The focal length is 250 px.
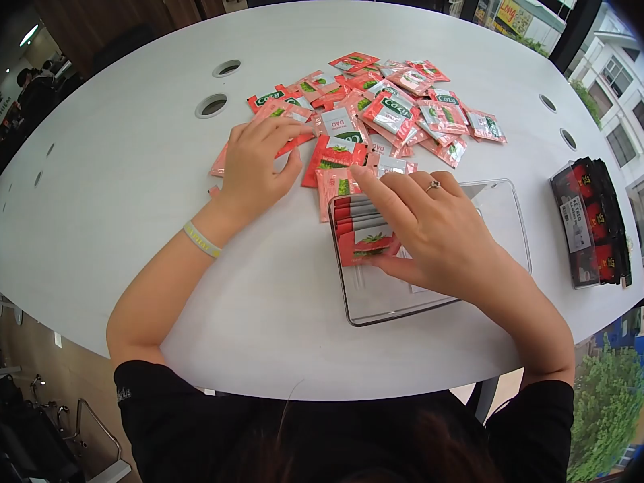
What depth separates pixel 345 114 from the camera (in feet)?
1.002

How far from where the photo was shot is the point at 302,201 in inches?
11.70

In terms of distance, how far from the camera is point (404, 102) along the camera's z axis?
318mm

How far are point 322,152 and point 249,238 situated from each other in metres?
0.142

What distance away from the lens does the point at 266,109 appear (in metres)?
0.326

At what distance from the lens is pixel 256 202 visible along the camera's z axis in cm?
25.4

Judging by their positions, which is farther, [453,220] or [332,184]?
[332,184]

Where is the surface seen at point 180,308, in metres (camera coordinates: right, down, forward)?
(-0.165, 0.077, 0.246)

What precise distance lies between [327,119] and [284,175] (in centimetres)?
11.6

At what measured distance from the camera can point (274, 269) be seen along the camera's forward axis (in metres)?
0.273

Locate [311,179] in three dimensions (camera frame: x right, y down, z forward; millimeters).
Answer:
(-12, -76, 300)

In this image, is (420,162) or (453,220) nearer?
(453,220)

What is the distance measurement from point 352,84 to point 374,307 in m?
0.338

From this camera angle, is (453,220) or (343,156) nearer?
(453,220)

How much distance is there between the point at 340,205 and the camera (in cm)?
20.7

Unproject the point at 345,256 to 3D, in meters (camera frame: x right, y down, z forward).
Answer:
(0.023, 0.014, 0.240)

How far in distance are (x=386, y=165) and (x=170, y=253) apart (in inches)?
10.93

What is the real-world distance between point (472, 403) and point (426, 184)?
52.6 cm

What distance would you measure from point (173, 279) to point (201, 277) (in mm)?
38

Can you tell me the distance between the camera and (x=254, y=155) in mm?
233

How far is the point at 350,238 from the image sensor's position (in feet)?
0.692
